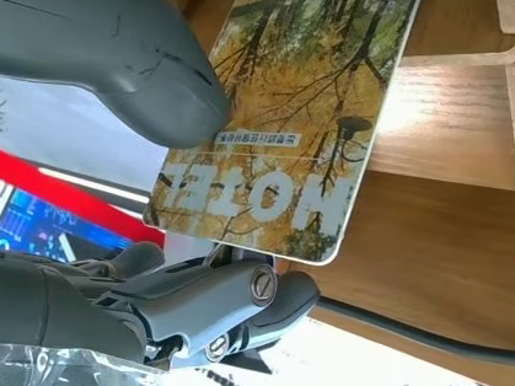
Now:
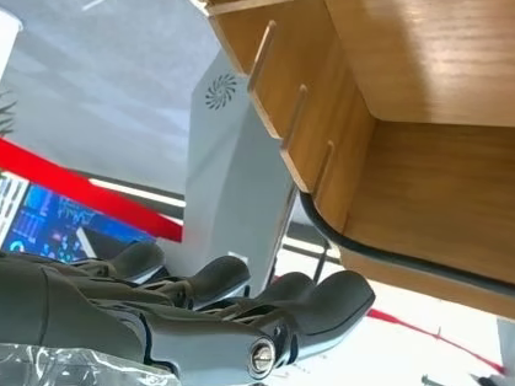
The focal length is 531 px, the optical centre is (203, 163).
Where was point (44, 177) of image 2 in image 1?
[28, 182]
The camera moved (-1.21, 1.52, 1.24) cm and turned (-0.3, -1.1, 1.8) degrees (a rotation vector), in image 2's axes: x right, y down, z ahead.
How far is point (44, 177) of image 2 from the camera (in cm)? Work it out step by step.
Match in image 1: (28, 182)
Lens distortion: small
Corrected for the turn = (28, 182) rotated by (0.3, 1.1, -1.8) degrees = (40, 184)
Disparity in y = 184 - 177 = 7 px, too small to triangulate
Estimated depth ≈ 97.2 cm
